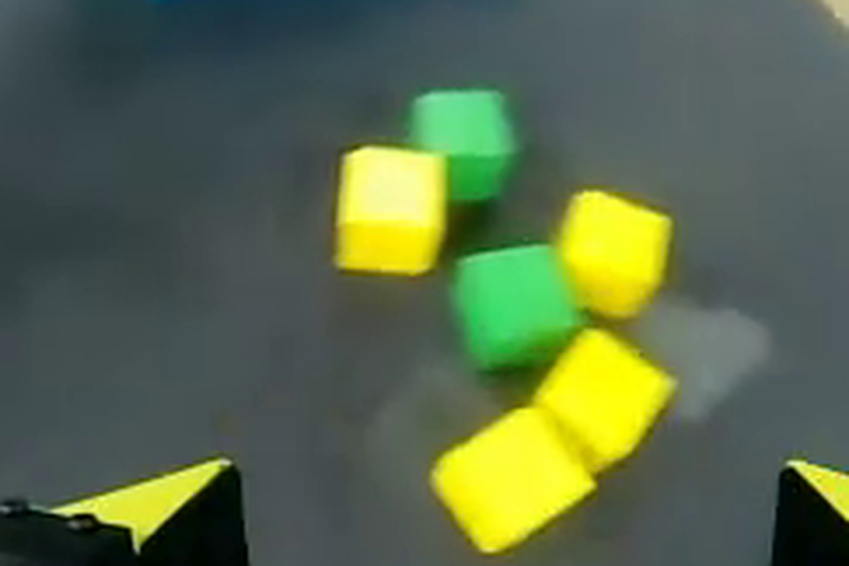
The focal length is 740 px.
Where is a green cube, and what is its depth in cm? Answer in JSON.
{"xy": [508, 295], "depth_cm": 23.1}
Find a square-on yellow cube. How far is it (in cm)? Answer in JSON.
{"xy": [393, 186], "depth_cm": 24.2}
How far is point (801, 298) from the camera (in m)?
0.29
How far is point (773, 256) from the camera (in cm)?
30.2
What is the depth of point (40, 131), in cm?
24.8
